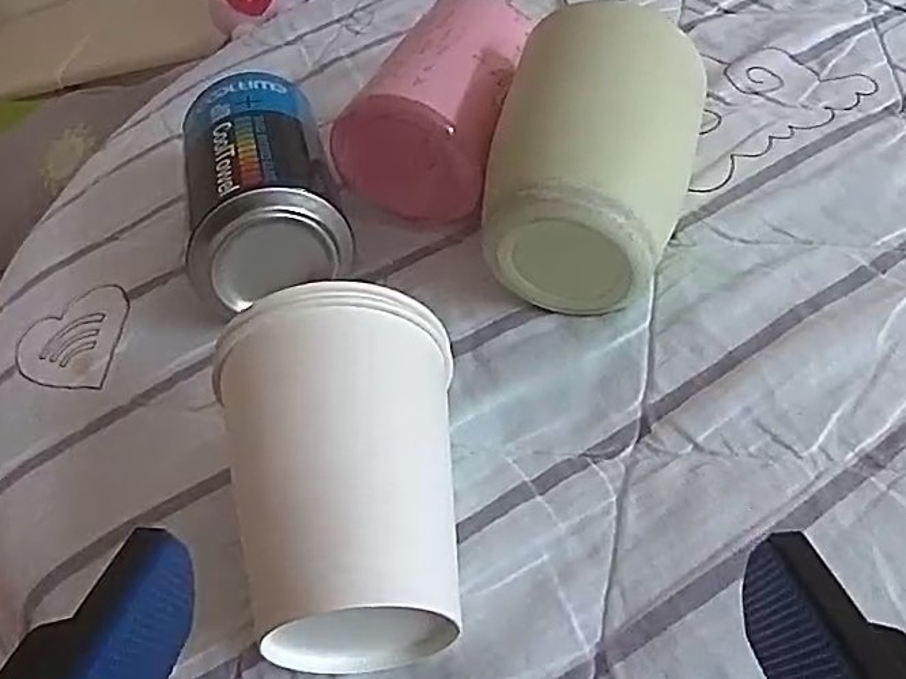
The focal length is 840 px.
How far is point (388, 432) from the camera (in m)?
0.215
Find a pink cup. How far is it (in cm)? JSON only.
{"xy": [408, 143], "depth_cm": 32.3}
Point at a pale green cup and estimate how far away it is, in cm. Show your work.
Location: (597, 138)
Edges: (497, 130), (687, 183)
Size in the image = sqrt((687 - 497)^2 + (183 - 130)^2) = 197 px
Actual size ≈ 6.8 cm
Depth = focal length * actual size / size in the image = 840 * 6.8 / 197 = 29.0 cm
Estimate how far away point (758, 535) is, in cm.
21.4
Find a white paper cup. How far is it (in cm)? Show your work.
Location: (332, 377)
Edges: (329, 281), (342, 673)
Size in the image = sqrt((342 - 329)^2 + (673 - 281)^2) = 392 px
Actual size ≈ 10.9 cm
Depth = focal length * actual size / size in the image = 840 * 10.9 / 392 = 23.4 cm
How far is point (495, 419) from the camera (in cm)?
27.1
